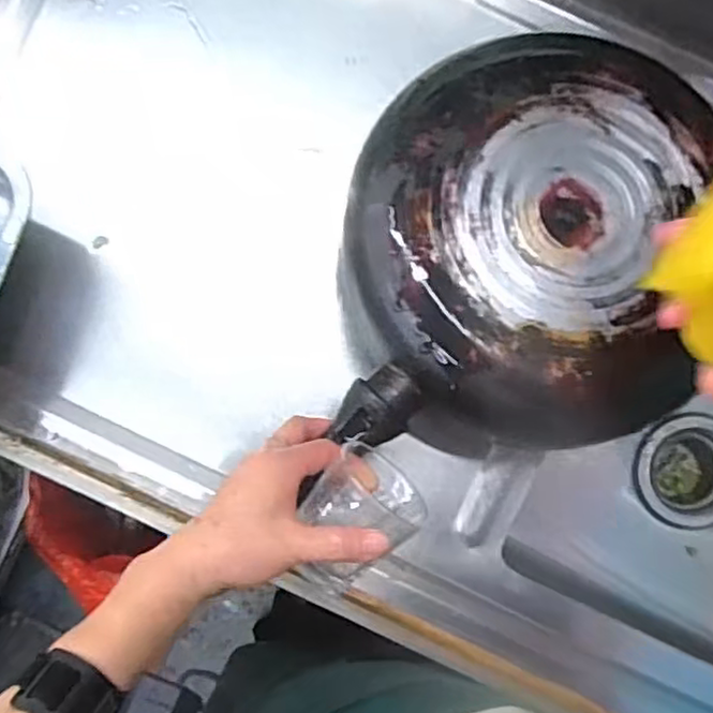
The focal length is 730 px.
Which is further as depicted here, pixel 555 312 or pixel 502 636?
pixel 502 636

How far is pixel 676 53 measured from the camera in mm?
573

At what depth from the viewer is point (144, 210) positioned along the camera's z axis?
0.546 m

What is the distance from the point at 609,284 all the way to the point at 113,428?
0.356 meters

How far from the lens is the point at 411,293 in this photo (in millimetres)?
458

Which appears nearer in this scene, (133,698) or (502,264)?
(133,698)

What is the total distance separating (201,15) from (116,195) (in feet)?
0.481

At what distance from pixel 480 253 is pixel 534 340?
0.204 ft

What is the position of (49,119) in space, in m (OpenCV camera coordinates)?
(-0.220, -0.166, 0.525)

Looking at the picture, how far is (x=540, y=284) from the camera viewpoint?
46.0cm

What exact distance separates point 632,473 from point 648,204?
0.361 m

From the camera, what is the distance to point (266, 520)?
0.398 meters

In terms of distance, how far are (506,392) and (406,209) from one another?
0.128 meters

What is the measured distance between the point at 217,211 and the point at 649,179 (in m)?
0.293

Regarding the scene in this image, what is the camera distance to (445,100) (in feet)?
1.577

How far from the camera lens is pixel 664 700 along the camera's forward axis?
1.755ft

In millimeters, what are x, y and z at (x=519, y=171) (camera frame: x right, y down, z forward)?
(98, -111, 476)

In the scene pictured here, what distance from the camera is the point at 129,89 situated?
1.784 ft

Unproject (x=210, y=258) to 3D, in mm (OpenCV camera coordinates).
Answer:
(-111, -71, 551)

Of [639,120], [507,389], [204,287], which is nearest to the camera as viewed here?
[507,389]

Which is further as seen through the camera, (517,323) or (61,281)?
(61,281)

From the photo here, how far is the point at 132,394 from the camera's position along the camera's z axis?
0.540 metres

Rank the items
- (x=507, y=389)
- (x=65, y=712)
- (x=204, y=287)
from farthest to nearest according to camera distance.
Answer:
(x=204, y=287) → (x=507, y=389) → (x=65, y=712)
